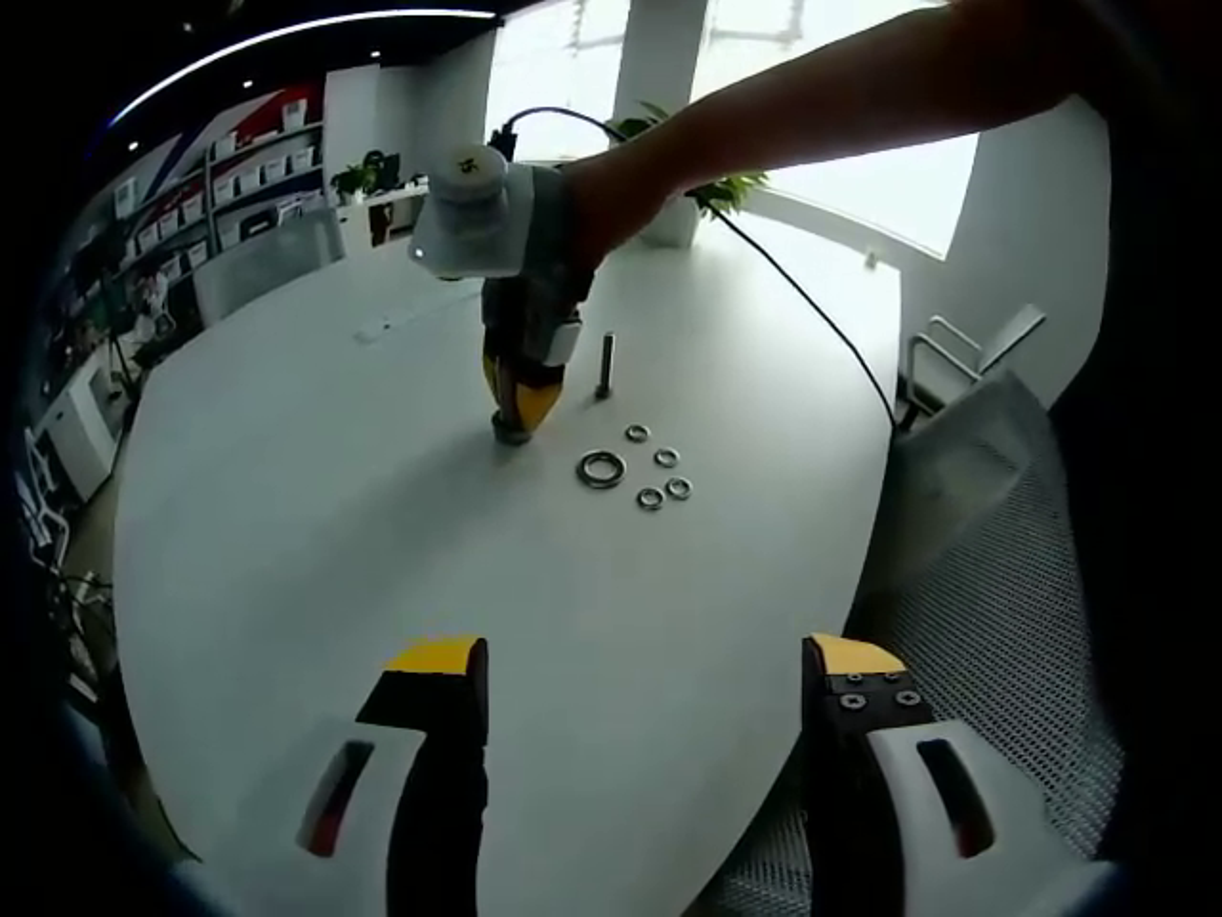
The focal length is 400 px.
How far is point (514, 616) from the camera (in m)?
0.21
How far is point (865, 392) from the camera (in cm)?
44.4
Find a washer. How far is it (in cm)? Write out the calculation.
Pixel: (600, 482)
Endpoints: (577, 469), (625, 469)
Span in pixels = 625 - 577 = 48 px
Physical span ≈ 3.5 cm
Distance = focal length × physical span / span in pixels = 400 × 3.5 / 48 = 29.2 cm
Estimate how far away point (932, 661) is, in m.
0.17
